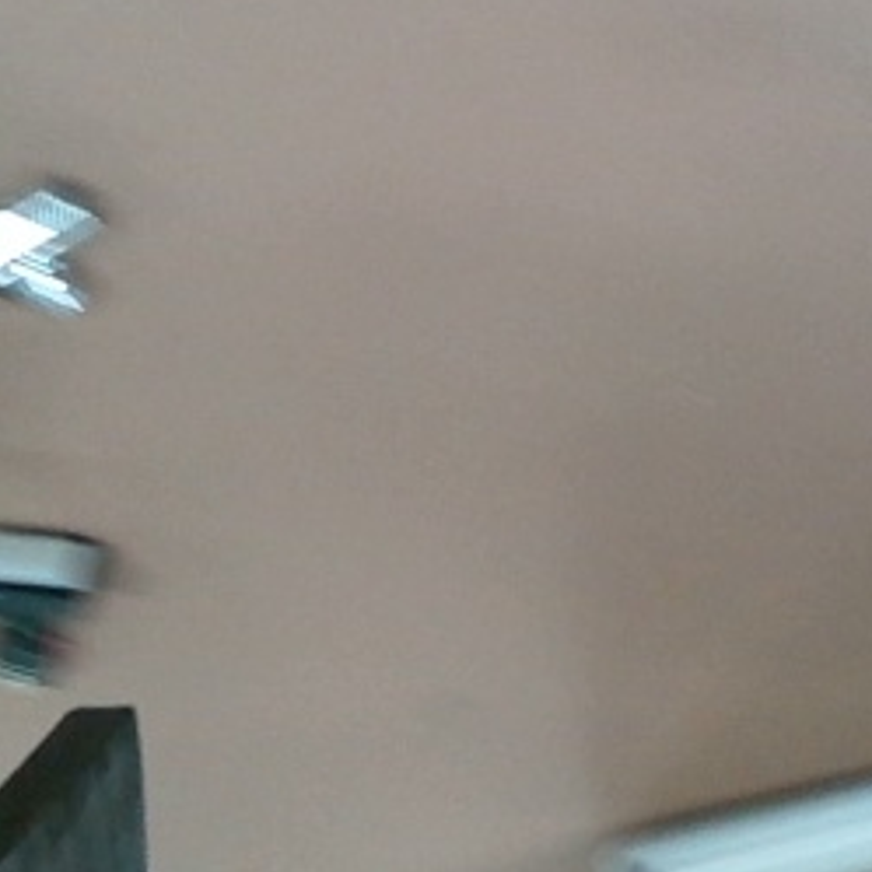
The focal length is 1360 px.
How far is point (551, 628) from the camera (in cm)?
57.9
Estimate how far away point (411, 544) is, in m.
0.553
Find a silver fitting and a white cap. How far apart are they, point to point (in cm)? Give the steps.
Silver fitting: at (22, 246), depth ~ 47.4 cm
White cap: at (29, 579), depth ~ 50.1 cm
Gap in the image plane ~ 12.3 cm
Depth gap = 50.1 - 47.4 = 2.7 cm
Distance = sqrt(gap in the image plane**2 + depth gap**2) = sqrt(12.3**2 + 2.7**2) = 12.6 cm
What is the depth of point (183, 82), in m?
0.474
